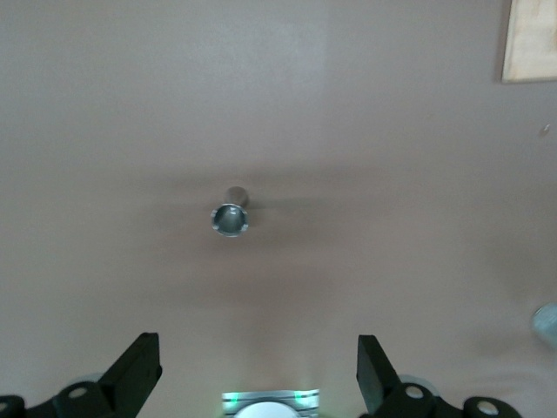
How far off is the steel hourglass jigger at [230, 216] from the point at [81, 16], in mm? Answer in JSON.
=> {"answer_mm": 351}
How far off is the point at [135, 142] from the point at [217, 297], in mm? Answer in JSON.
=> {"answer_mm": 304}
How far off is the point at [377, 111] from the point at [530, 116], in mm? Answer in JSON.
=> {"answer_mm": 255}
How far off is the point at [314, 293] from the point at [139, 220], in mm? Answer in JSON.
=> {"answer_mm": 338}
